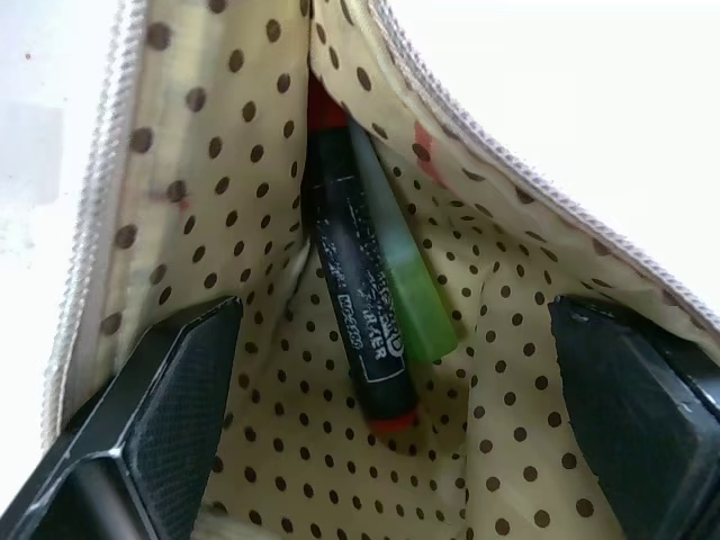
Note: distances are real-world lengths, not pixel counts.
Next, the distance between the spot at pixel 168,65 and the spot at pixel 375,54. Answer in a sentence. The real-world distance between the spot at pixel 168,65 and the spot at pixel 375,54 is approximately 3.0 cm.
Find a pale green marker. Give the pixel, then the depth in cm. 407,295, 13.9 cm
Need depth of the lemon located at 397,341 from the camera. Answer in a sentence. This image doesn't seem to have a lemon in it.
